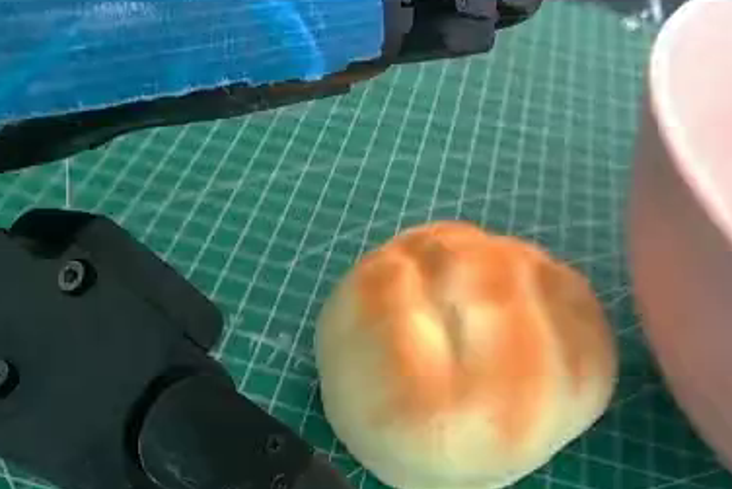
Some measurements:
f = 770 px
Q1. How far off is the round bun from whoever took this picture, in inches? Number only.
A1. 7

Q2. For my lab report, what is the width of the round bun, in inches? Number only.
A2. 3

